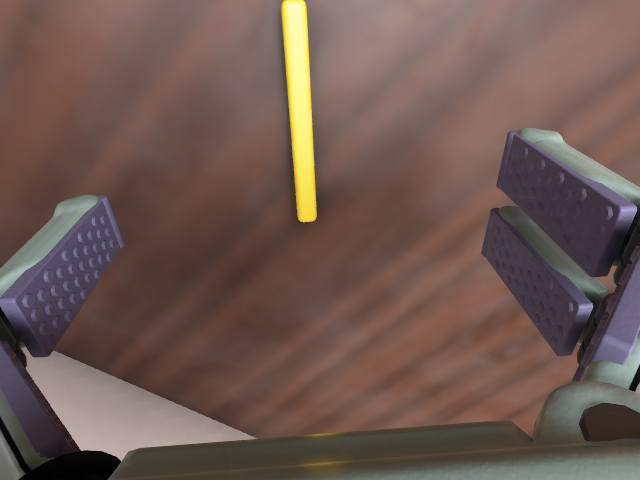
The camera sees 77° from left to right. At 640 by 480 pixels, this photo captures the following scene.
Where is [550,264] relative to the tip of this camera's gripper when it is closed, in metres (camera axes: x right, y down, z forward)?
(0.065, 0.017, -0.023)

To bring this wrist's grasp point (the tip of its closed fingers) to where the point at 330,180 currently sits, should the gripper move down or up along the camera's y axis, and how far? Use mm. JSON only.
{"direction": "up", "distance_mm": 20}

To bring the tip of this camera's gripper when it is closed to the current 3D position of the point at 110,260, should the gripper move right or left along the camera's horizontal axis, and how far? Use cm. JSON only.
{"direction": "left", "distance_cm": 5.9}

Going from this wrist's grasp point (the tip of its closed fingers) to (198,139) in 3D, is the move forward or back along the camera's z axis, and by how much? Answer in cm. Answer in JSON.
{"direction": "forward", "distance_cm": 6.1}

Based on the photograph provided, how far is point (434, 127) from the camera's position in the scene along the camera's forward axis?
0.195 meters

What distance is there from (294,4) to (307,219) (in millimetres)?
95

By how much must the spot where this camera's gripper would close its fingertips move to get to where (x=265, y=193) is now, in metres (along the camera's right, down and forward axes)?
(-0.024, -0.014, 0.079)

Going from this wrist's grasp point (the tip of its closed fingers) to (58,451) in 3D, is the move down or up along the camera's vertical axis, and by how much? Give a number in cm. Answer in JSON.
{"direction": "down", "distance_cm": 4.1}

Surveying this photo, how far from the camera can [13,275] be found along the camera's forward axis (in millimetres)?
90

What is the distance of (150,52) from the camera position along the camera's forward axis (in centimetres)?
17.0

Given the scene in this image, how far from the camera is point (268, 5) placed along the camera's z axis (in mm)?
163

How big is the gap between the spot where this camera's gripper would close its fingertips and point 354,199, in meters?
0.088

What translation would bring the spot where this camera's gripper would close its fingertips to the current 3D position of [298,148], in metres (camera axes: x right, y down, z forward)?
(-0.006, -0.032, 0.056)

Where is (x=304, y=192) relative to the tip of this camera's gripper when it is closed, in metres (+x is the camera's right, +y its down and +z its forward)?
(-0.004, -0.013, 0.069)

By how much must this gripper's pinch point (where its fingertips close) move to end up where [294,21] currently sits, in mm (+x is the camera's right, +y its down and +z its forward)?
(-6, -75, 28)

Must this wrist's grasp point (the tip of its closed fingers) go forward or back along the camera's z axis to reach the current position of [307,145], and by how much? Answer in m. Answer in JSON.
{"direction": "forward", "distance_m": 0.056}

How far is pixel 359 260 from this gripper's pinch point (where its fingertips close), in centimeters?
11.2

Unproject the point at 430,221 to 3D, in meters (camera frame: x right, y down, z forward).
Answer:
(0.061, -0.010, 0.224)
